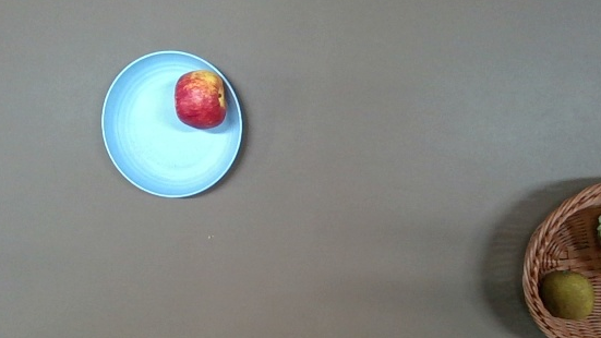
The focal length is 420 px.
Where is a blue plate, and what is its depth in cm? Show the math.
Pixel: (165, 157)
Edge pixels: (172, 51), (172, 196)
Apparent size = 196 − 51 = 145 px
Physical size ≈ 19.9 cm
Distance from the camera = focal length × physical size / apparent size = 420 × 19.9 / 145 = 57.6 cm
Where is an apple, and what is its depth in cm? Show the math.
Pixel: (199, 92)
Edge pixels: (200, 70), (200, 128)
Apparent size = 128 − 70 = 58 px
Physical size ≈ 7.2 cm
Distance from the camera = focal length × physical size / apparent size = 420 × 7.2 / 58 = 52.1 cm
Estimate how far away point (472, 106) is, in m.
0.581
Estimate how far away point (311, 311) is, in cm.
64.8
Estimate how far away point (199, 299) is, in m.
0.655
